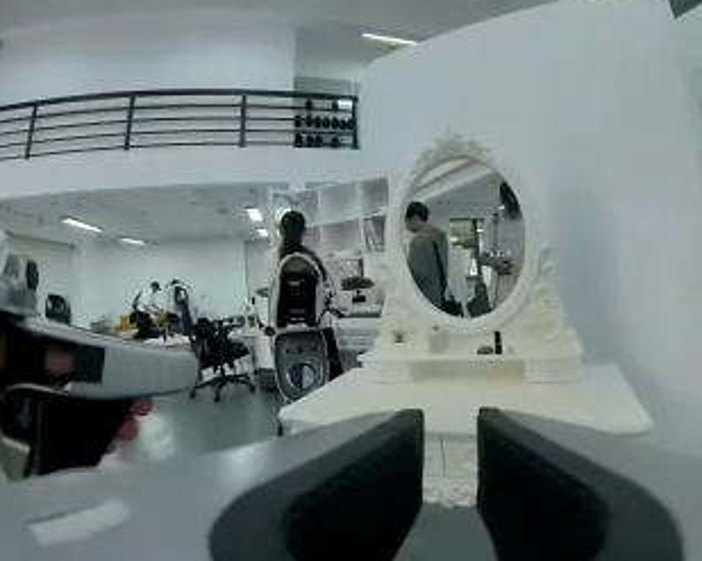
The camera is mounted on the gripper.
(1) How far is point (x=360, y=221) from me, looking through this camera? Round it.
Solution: 2.8 m
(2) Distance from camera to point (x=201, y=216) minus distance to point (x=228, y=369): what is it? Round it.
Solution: 1.5 m
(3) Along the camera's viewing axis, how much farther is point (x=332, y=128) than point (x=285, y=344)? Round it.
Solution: 2.5 m
